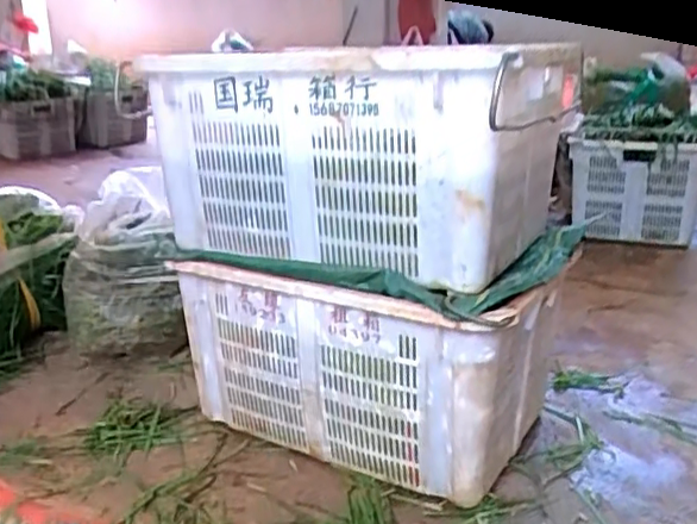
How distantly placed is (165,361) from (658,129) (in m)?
1.885

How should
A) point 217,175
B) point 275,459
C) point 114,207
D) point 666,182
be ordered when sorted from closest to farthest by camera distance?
1. point 217,175
2. point 275,459
3. point 114,207
4. point 666,182

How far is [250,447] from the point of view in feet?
4.472

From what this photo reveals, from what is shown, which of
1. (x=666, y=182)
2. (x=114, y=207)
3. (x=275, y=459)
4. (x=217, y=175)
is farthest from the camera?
(x=666, y=182)

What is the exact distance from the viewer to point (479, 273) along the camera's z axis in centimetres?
102.8

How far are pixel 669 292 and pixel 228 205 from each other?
1.621 meters

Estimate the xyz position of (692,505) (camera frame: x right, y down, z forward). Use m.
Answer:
(0.588, 0.416, 1.209)

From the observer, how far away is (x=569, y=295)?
2.056 metres

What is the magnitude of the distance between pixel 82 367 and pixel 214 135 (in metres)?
0.824

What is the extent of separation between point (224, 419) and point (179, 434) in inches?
3.89

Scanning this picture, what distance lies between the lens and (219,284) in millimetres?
1260

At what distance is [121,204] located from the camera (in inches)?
70.86

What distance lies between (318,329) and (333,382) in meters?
0.102

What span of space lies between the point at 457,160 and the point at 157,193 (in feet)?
3.335

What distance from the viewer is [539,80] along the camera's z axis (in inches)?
42.53

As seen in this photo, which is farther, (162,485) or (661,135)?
(661,135)

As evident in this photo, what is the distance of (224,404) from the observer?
139.7cm

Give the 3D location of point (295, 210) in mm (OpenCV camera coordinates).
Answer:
(-86, -84, 1153)

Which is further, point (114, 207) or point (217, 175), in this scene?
point (114, 207)

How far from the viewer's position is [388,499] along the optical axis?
1211 millimetres

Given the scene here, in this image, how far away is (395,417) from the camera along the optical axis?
3.834 ft

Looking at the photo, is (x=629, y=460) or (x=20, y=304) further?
(x=20, y=304)

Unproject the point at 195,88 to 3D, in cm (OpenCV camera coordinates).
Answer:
(-23.6, -26.7, 109.3)
